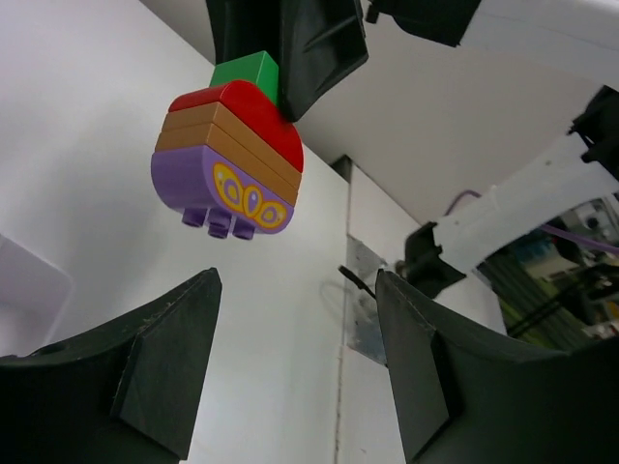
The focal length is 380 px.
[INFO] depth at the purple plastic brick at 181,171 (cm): 14.4
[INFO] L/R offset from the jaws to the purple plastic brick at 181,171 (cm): left 4.3
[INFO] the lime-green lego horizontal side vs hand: left
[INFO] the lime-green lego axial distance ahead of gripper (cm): 8.1
